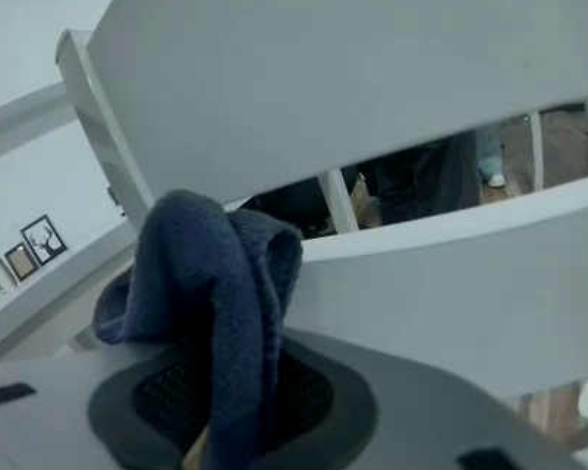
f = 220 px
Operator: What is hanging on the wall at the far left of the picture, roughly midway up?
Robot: It is a framed picture showing the head of an antlered animal.
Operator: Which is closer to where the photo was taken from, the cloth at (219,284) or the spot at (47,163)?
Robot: The cloth at (219,284).
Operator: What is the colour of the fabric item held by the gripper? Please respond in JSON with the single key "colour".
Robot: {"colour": "dark blue"}
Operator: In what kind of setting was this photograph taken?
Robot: An indoor room
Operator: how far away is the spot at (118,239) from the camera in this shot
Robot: 6.8 inches.
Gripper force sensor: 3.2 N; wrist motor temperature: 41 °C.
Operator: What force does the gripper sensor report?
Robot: The gripper force sensor reports 3.2 N.
